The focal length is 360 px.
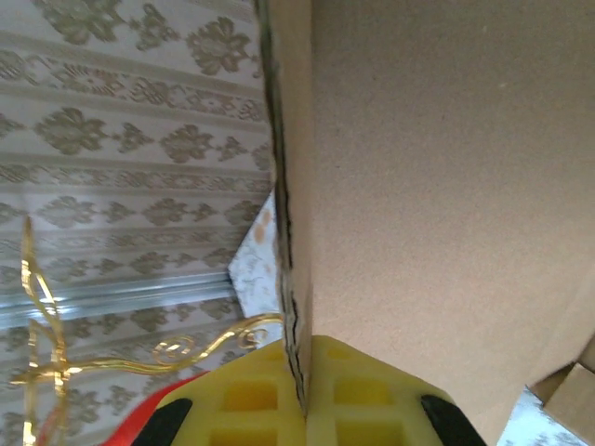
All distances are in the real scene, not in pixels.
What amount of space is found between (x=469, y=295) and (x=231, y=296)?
2.326ft

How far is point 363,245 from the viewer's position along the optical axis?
0.115 meters

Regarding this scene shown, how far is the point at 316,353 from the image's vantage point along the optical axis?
0.249ft

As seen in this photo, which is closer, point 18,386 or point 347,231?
point 347,231

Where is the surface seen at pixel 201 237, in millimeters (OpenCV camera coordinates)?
(-185, 26, 674)

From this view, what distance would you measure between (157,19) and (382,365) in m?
0.401

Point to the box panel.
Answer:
[446,185]

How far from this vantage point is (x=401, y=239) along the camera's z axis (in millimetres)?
122

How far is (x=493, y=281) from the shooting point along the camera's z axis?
160 millimetres

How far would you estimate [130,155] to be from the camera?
47.1 centimetres

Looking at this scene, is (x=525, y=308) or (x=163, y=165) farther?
(x=163, y=165)

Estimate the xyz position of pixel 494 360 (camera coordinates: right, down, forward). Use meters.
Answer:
(0.109, 0.078, 0.202)

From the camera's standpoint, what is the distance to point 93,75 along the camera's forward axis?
1.231 ft

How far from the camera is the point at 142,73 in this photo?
0.394 metres

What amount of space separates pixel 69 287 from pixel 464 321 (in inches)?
26.63

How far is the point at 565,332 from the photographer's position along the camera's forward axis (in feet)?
0.748

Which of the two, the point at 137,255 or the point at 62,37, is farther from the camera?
the point at 137,255

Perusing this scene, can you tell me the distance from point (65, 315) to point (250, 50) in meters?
0.547
